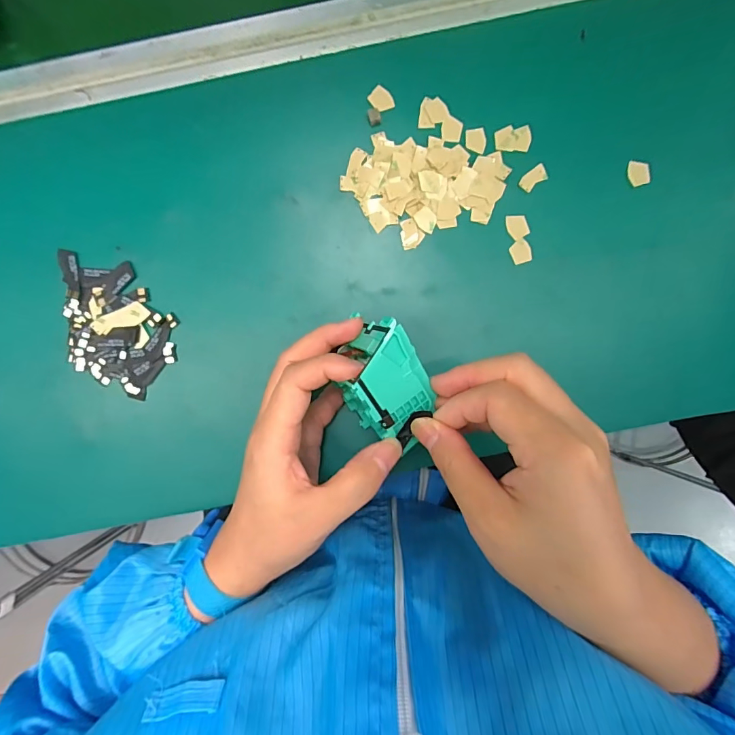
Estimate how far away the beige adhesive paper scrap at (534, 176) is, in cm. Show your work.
Edges: (519, 187), (545, 167)
True span: about 2.2 cm
Span in pixels = sqrt((545 - 519)^2 + (187 - 167)^2) = 33 px
Focal length: about 430 px
Depth = focal length * true span / span in pixels = 430 * 2.2 / 33 = 28.7 cm
